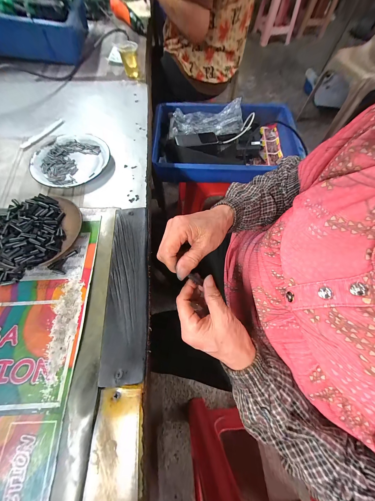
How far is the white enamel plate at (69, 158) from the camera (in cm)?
31.4
